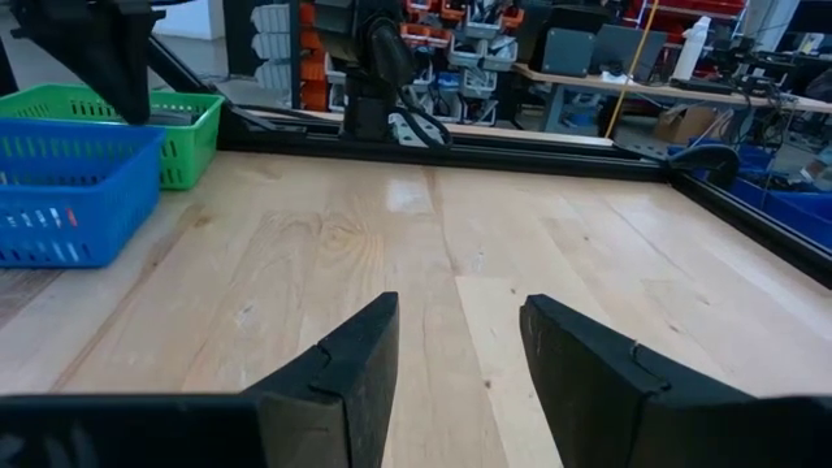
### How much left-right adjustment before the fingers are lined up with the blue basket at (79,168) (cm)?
Left: 26.3 centimetres.

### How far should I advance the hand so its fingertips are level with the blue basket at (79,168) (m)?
0.213 metres.

